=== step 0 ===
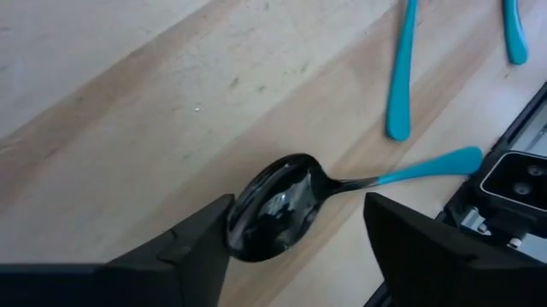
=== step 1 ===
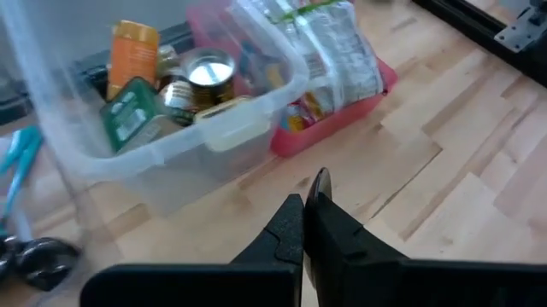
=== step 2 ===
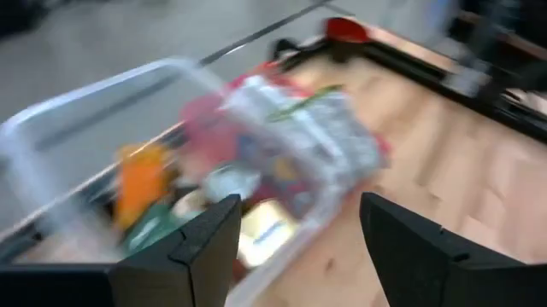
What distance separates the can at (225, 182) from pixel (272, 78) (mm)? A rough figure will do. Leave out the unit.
183
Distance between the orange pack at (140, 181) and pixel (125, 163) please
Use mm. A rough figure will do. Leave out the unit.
25
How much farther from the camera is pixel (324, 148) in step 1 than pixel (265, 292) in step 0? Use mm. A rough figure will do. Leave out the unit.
235
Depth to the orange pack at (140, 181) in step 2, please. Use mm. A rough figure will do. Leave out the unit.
296
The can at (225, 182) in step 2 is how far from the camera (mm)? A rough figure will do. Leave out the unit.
279
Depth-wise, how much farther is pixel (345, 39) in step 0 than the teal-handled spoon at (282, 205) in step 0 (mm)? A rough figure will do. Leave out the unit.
22
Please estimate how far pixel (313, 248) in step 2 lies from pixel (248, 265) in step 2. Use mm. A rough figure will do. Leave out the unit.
126
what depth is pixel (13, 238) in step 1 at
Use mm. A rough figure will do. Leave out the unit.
265
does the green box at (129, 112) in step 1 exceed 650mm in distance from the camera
nope
